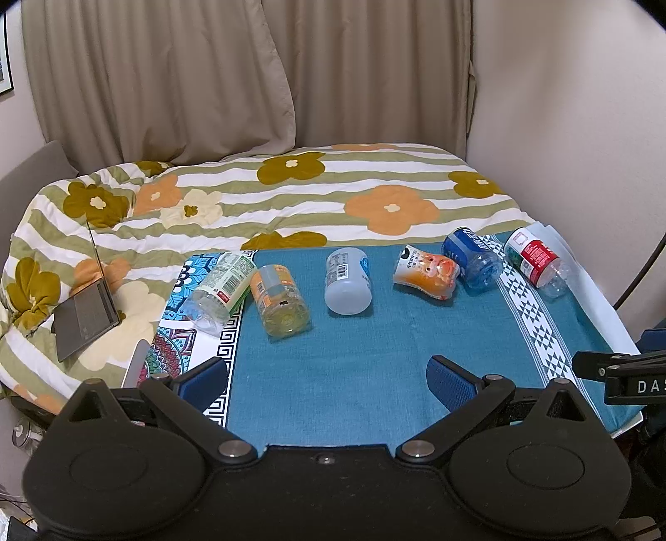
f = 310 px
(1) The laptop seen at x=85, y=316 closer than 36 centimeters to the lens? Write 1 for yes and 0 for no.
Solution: 0
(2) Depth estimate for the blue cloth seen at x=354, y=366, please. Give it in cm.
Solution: Roughly 35.9 centimeters.
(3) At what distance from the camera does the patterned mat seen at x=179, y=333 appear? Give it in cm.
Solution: 40.0 centimeters from the camera.
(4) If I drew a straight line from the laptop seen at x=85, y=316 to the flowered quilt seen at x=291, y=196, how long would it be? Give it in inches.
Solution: Looks like 29.4 inches.
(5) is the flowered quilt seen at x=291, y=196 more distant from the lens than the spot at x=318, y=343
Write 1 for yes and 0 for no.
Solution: 1
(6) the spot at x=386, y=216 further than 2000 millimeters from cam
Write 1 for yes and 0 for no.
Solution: 0
